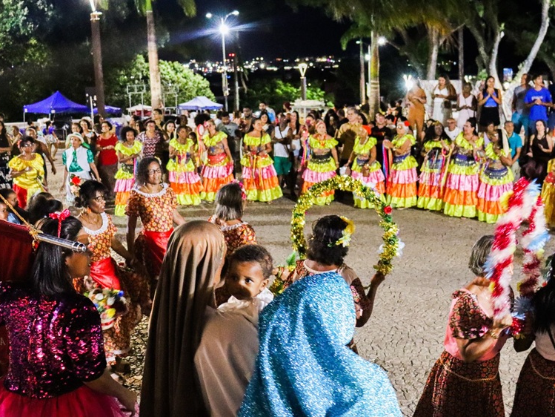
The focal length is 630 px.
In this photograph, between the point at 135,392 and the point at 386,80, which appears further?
the point at 386,80

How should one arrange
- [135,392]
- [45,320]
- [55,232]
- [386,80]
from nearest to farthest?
1. [45,320]
2. [55,232]
3. [135,392]
4. [386,80]

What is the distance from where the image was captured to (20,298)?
9.92 ft

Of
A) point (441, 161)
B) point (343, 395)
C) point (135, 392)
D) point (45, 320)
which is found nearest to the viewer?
point (343, 395)

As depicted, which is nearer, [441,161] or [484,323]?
[484,323]

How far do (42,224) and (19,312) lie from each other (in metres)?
0.82

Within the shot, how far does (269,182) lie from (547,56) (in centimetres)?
2747

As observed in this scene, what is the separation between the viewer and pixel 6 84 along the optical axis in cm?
3176

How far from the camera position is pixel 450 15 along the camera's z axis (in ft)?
59.8

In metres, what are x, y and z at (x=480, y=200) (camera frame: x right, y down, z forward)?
(3.50, -0.13, 10.72)

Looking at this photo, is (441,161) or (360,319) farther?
(441,161)

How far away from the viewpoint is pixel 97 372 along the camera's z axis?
3.02 meters

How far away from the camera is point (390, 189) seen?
12.1 meters

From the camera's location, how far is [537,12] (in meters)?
33.6

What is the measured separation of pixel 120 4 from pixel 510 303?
33.8 meters

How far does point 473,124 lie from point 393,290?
7.20 metres

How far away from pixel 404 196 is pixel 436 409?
854cm

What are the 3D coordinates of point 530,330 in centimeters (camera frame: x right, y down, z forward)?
(137, 66, 338)

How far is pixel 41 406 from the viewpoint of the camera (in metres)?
3.04

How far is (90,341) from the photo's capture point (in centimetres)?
295

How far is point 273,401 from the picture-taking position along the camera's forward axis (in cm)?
205

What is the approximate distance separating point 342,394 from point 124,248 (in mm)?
3989

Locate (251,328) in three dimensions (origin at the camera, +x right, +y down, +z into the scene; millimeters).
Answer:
(-103, 479, 2526)
